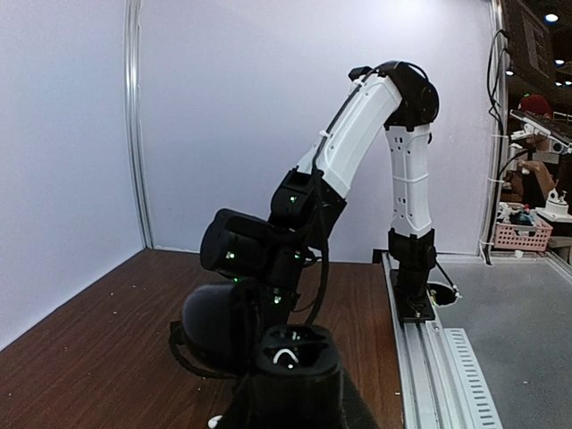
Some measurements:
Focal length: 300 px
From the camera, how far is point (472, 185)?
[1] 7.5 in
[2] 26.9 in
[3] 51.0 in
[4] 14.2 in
[2] 26.9 in

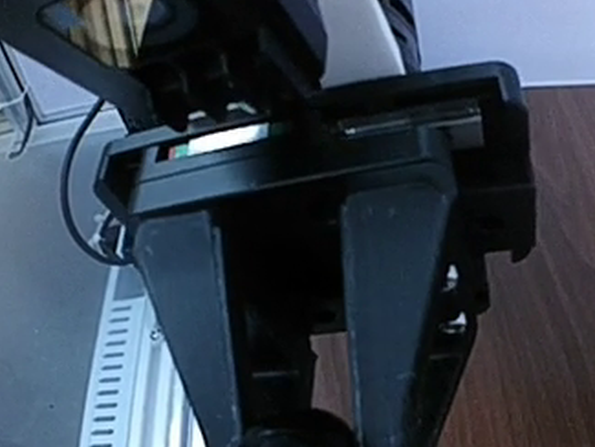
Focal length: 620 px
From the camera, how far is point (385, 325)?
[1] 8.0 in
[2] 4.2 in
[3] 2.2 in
[2] 4.2 in

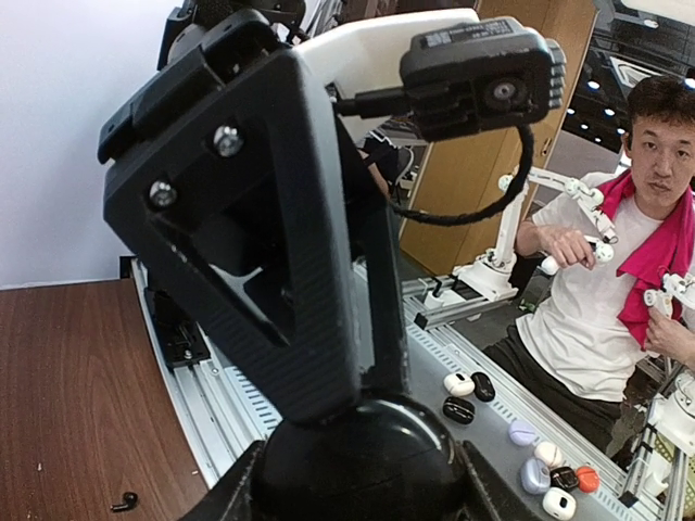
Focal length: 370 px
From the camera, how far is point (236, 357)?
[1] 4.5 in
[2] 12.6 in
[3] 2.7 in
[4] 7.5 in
[3] 2.7 in

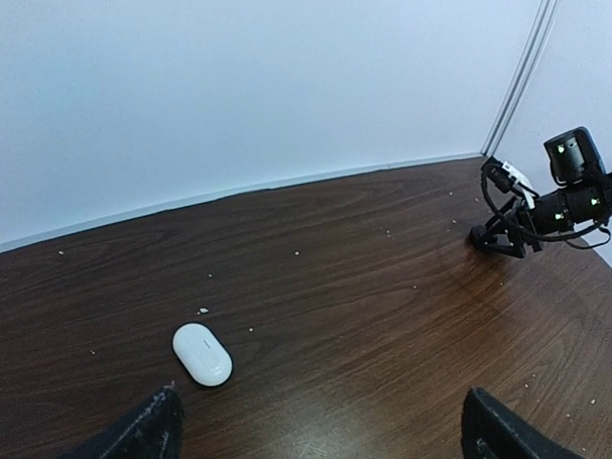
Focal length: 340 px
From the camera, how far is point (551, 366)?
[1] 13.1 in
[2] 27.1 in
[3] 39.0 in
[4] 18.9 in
[1] 13.1 in

